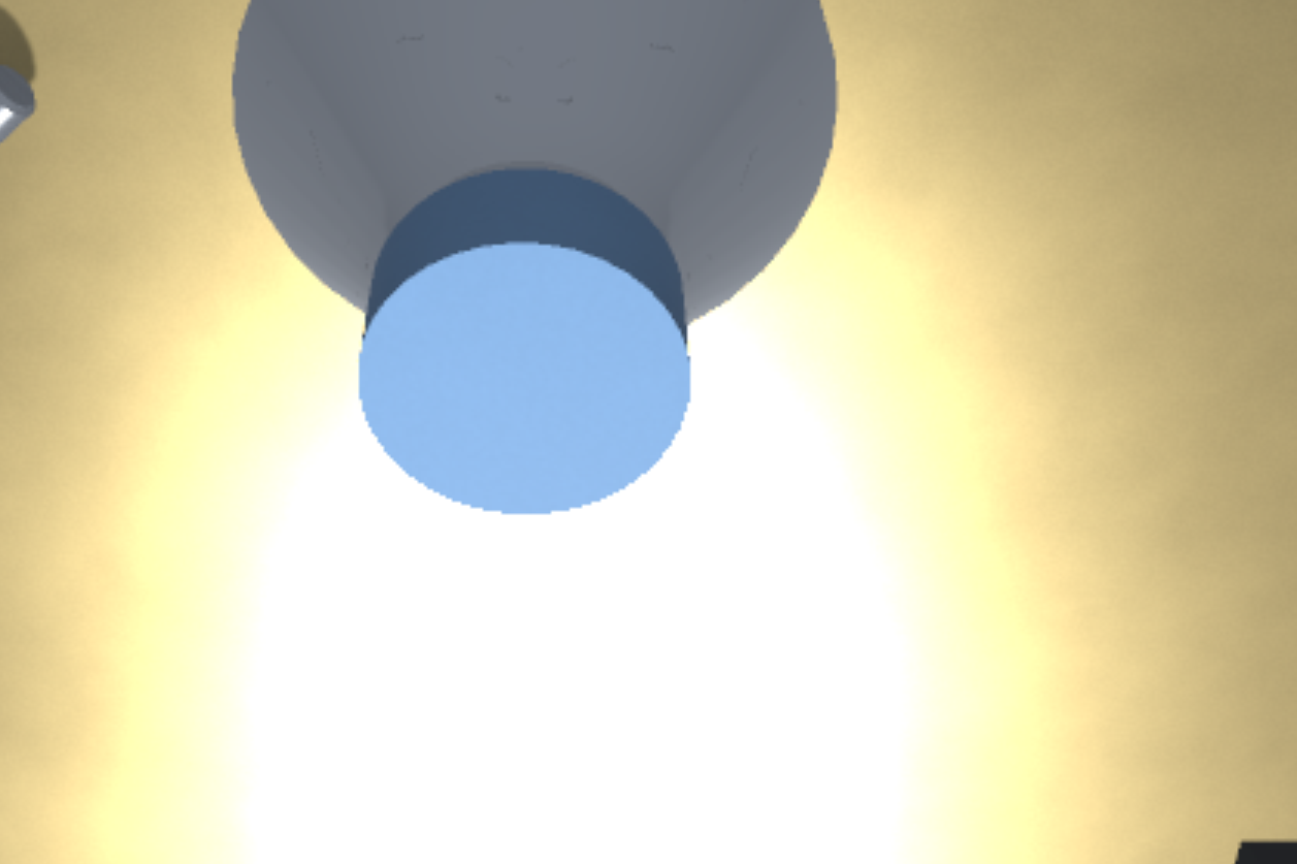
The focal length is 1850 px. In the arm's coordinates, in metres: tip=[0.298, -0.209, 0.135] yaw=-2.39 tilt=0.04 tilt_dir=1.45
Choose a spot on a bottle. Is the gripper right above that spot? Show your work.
Bottle: at (537, 41)
Where the gripper would land: (518, 275)
Error right in the picture ≈ 0.001 m
Error up in the picture ≈ 0.009 m
Picture right, in the arm's axes = (cos(yaw), sin(yaw)) = (cos(-2.39), sin(-2.39)) = (-0.731, -0.683)
Picture up, in the arm's axes = (-sin(yaw), cos(yaw)) = (0.683, -0.731)
Move = error right × picture right + error up × picture up = 0.001 × (-0.731, -0.683) + 0.009 × (0.683, -0.731) = (0.005, -0.007) m
Target = tip + move = (0.298, -0.209) + (0.005, -0.007) = (0.303, -0.216) m
Distance to move = √(0.005² + (-0.007)²) = 0.009 m
Lined up (within 0.02 m)? 0.009 < 0.02, so yes
